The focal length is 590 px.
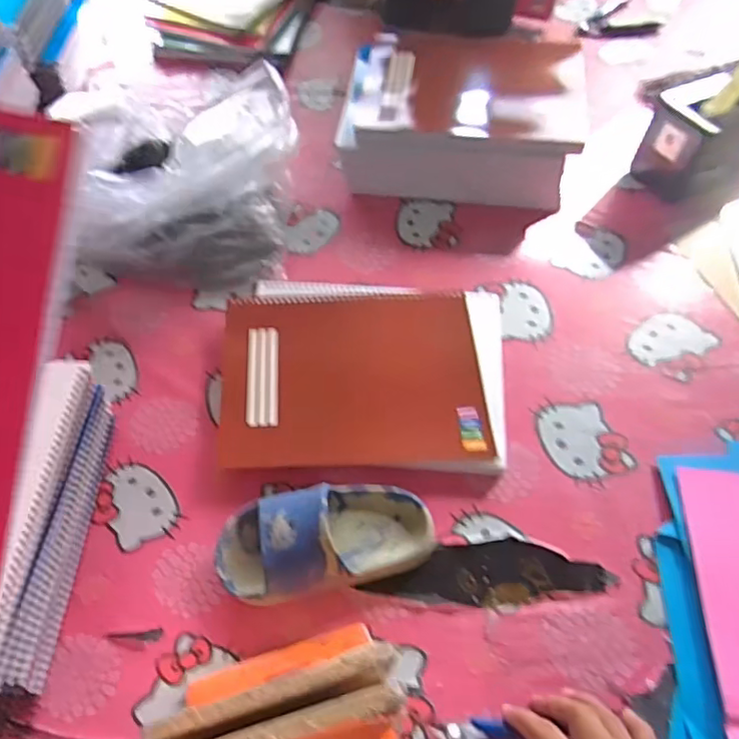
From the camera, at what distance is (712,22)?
3.413 feet

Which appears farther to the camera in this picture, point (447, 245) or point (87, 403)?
point (447, 245)

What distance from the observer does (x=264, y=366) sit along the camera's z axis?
1.913ft

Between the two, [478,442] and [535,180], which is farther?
[535,180]

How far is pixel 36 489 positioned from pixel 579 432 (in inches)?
18.65

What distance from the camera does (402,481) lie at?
53.7 centimetres

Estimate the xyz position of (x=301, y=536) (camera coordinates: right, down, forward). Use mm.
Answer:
(-54, 132, 451)

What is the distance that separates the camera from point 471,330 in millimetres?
620

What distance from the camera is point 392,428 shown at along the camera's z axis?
557mm

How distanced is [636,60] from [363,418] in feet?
2.325

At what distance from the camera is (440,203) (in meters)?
0.762

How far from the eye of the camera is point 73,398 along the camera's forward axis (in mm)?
464

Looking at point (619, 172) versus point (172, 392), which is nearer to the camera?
point (172, 392)

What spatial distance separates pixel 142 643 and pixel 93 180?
0.444m

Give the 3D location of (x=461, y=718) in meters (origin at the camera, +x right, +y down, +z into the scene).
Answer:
(0.066, 0.259, 0.427)

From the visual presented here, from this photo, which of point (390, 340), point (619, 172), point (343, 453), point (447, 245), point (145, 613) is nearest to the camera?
point (145, 613)

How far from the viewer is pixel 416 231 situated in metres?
0.730

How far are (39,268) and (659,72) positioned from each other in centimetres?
91.6

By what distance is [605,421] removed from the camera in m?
0.589

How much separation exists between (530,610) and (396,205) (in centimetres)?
48.6

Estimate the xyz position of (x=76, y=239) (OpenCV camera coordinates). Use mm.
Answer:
(-321, -140, 626)

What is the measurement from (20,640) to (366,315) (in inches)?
16.70

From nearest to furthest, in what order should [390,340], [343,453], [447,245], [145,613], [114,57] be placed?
[145,613] < [343,453] < [390,340] < [447,245] < [114,57]
